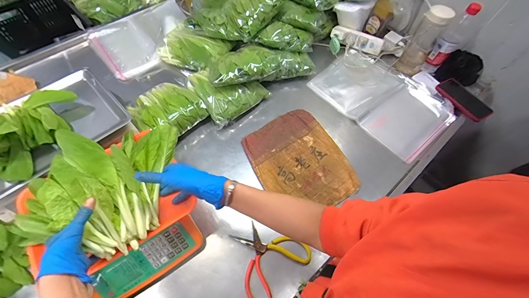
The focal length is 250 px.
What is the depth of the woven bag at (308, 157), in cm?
68.5
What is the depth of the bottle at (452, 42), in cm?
77.6
